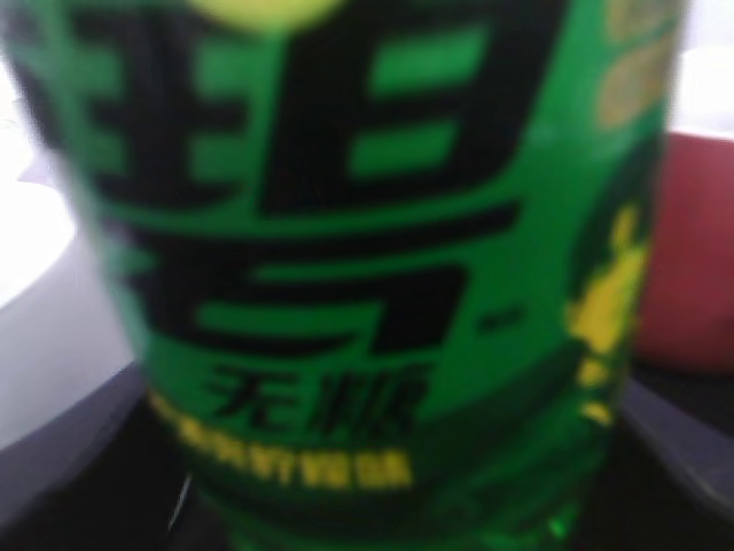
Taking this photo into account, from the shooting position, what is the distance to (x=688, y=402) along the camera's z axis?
19.7 centimetres

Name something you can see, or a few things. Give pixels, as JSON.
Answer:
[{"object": "sprite", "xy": [367, 277]}]
